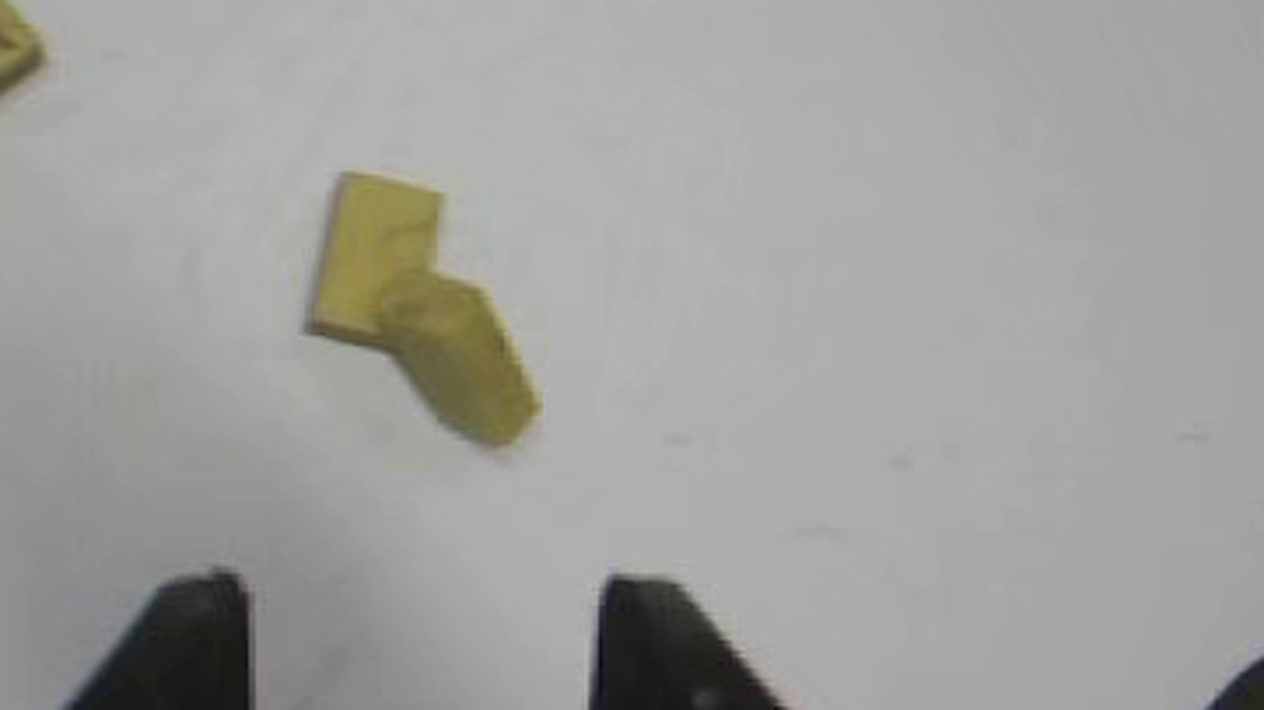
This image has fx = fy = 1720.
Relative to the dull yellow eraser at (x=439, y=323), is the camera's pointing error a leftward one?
no
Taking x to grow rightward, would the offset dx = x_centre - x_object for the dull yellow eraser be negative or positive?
positive
